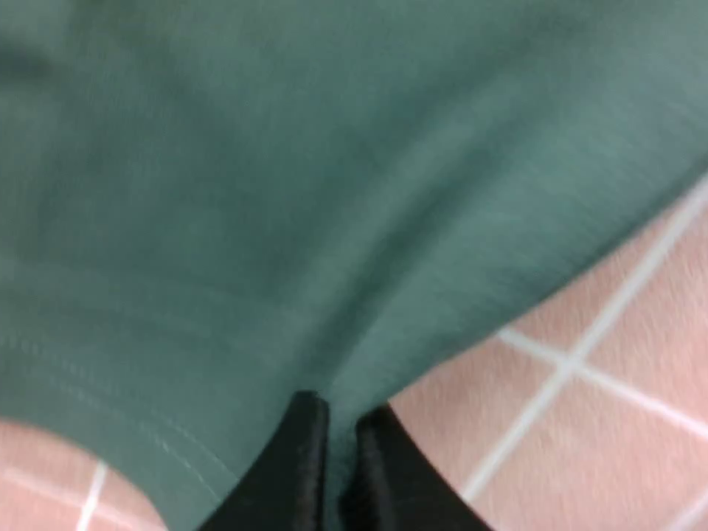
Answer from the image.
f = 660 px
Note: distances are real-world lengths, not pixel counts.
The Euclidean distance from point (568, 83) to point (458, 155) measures 2.0cm.
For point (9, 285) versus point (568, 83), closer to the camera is point (568, 83).
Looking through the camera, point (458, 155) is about 11.4cm away.
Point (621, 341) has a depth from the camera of 12.5cm.
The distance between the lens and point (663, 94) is 10.7cm.
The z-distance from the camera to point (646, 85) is 10.7cm.
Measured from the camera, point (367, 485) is 8.8cm away.
